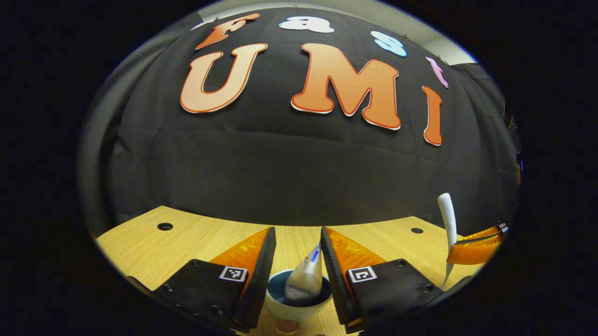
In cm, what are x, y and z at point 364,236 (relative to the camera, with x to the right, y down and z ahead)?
(23.7, 26.6, 44.8)

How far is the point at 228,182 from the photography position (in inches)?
17.20

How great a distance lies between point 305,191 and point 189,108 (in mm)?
517

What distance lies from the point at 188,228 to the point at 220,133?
370mm

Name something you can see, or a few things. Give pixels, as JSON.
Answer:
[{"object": "pale cup", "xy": [298, 305]}, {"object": "white toothpaste tube", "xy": [305, 280]}]

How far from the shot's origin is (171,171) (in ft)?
1.31

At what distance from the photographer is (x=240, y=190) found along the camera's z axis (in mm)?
447

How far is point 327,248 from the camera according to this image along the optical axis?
0.335ft

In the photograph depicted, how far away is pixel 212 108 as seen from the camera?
14.74 inches

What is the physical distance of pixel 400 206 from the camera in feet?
1.78

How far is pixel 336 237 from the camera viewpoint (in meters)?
0.11

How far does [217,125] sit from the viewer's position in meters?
0.39

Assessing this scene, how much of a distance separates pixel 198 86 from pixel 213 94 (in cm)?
9.6

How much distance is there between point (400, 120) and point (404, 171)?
0.766 feet

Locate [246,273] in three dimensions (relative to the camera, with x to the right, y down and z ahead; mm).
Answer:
(-28, 63, 59)
